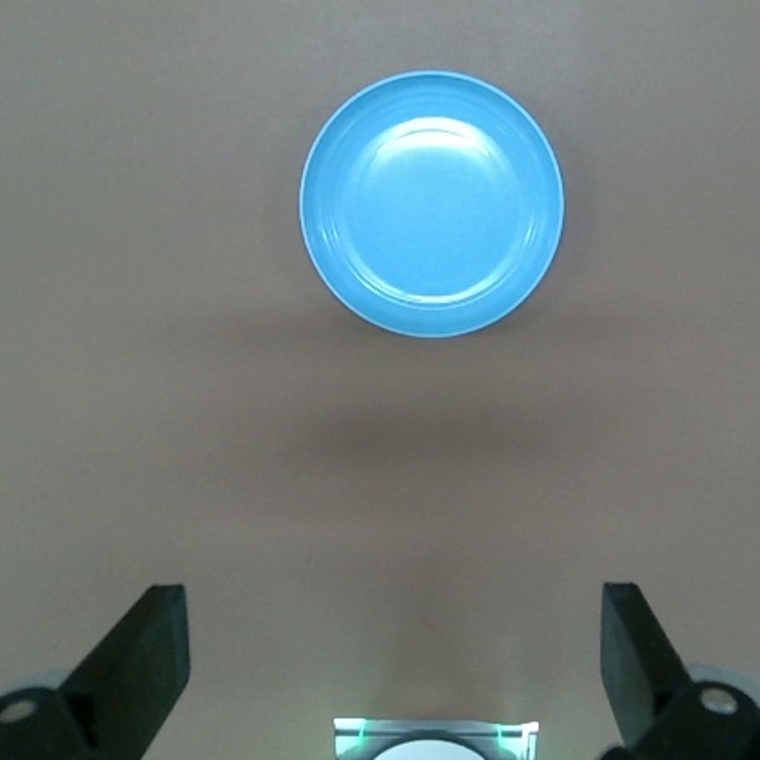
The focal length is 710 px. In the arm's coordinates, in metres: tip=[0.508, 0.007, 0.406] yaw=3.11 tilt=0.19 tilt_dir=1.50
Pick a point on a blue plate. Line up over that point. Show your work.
Blue plate: at (432, 189)
Going straight down, the gripper lands at: (431, 269)
Gap right in the image ≈ 0.003 m
Gap up in the image ≈ 0.062 m
Image right, in the arm's axes = (cos(yaw), sin(yaw)) = (cos(3.11), sin(3.11)) = (-1.000, 0.032)
Image up, in the arm's axes = (-sin(yaw), cos(yaw)) = (-0.032, -1.000)
Move = gap right × image right + gap up × image up = 0.003 × (-1.000, 0.032) + 0.062 × (-0.032, -1.000) = (-0.005, -0.062) m
New position = tip + move = (0.508, 0.007) + (-0.005, -0.062) = (0.503, -0.055) m
Length of the move = √((-0.005)² + (-0.062)²) = 0.062 m
Lined up to begin with (within 0.02 m)? 0.062 ≥ 0.02, so no
